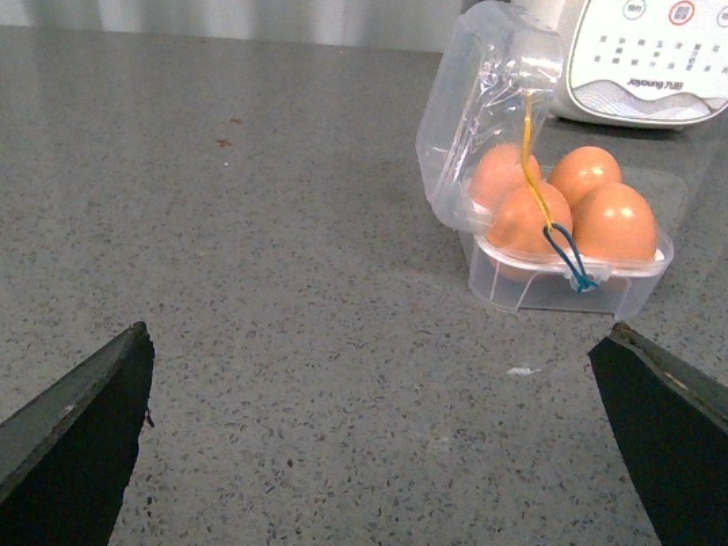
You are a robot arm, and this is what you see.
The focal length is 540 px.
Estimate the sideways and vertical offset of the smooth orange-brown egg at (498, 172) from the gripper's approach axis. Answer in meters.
right 0.071 meters, down 0.033 meters
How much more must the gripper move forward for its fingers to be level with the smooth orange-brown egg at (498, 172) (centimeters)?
15.1 centimeters
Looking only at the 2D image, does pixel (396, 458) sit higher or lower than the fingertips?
lower
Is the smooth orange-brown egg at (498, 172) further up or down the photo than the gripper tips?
up
